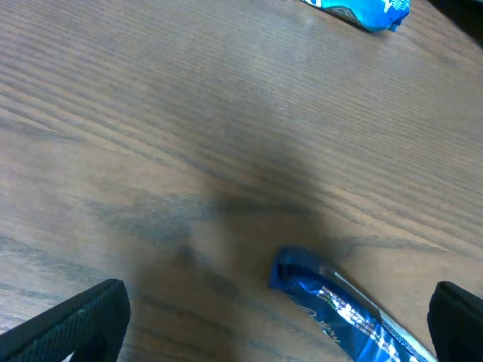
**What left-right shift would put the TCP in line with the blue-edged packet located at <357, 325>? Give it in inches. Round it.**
right by 2

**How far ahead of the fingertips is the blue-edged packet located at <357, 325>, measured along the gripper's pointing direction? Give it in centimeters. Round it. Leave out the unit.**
6

